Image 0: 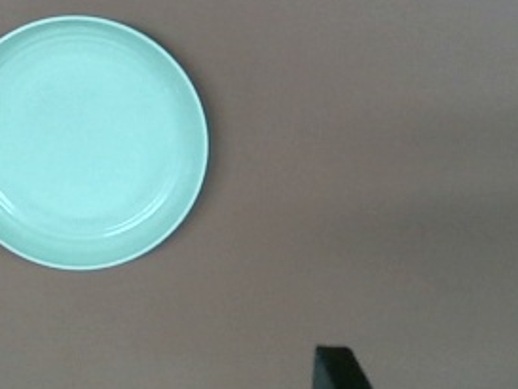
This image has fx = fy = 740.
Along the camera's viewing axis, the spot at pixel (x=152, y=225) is 58.0 centimetres out.
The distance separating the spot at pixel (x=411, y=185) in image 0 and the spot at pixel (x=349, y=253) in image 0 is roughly 7.3 centimetres.
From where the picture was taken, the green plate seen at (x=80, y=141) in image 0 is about 56.3 centimetres away.
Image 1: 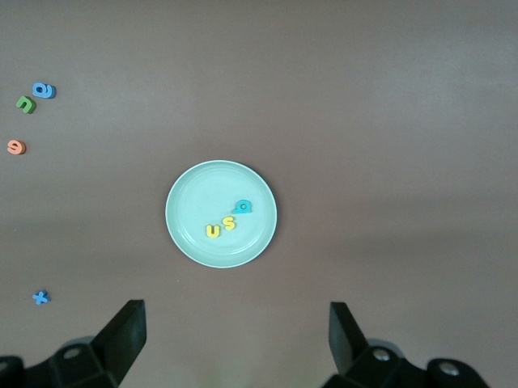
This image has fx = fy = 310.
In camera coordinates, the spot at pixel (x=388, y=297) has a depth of 60.5 centimetres.
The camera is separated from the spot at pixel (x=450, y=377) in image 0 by 66.3 centimetres.
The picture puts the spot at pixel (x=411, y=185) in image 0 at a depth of 61.0 centimetres.
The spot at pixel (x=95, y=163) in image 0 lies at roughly 57.0 centimetres from the camera.
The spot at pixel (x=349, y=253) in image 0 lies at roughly 62.1 centimetres from the camera.
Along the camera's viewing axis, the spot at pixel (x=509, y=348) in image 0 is 66.1 centimetres out.
